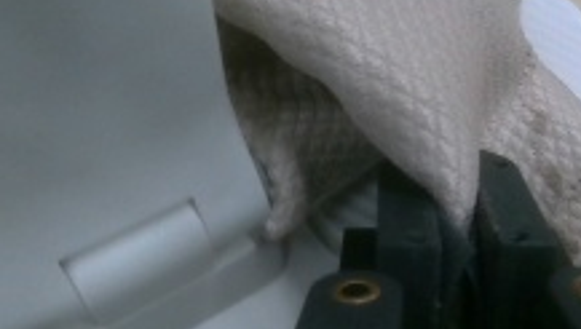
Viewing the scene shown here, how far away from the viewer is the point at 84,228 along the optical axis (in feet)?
0.252

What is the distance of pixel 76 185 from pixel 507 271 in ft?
0.171

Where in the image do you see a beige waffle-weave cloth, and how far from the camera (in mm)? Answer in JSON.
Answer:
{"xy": [413, 38], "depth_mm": 81}

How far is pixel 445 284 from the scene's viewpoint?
0.262 ft

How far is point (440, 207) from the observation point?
0.265 feet

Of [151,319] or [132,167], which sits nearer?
[132,167]

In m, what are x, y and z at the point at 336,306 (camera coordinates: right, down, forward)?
(0.005, 0.016, 0.065)

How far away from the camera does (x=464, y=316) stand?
0.264 feet

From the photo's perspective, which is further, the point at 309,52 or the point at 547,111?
the point at 547,111

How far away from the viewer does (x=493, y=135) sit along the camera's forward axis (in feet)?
0.316

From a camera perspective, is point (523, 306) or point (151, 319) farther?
point (151, 319)

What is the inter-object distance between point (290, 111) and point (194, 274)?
29mm

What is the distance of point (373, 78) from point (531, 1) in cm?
8.9

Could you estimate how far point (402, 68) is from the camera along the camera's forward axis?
0.078 meters

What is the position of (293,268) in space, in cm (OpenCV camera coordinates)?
(0.1, 1.8, 10.1)

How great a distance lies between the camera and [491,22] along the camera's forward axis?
9.2 cm

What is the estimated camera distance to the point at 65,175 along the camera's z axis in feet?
0.232

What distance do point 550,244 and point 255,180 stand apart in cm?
4.2
